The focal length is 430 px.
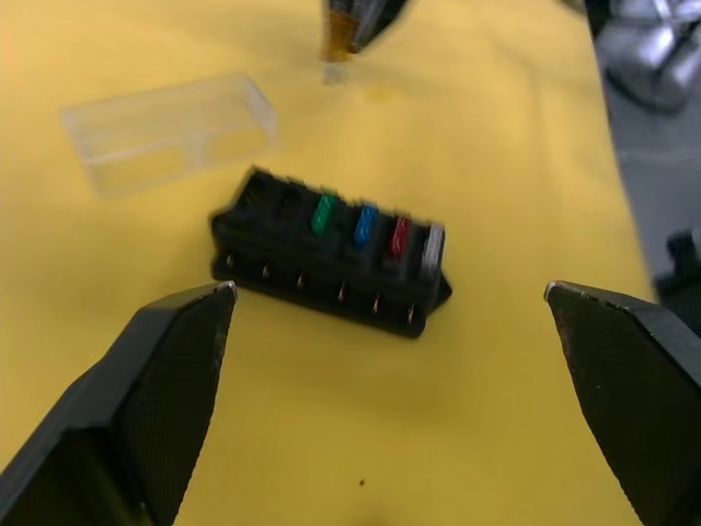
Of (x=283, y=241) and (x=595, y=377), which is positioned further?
(x=283, y=241)

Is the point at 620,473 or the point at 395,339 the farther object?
the point at 395,339

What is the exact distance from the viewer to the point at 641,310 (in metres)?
0.073

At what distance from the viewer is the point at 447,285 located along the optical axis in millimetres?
192

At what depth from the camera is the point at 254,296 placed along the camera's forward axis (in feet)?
0.582

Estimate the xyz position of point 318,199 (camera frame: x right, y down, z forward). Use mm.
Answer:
(-13, -24, 173)

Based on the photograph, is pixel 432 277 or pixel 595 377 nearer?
pixel 595 377

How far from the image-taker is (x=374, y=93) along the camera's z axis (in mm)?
271

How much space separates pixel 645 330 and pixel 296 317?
0.128 m

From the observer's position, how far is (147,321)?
7.0cm

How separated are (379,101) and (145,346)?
23.7 cm

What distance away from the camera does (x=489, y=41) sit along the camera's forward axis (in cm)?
35.2

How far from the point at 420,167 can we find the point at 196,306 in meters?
0.184

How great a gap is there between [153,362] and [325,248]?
0.103 meters

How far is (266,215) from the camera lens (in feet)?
0.538

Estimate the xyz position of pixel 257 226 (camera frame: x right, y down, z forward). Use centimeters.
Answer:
(-3.4, -1.2, 16.1)

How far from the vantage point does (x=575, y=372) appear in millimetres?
89

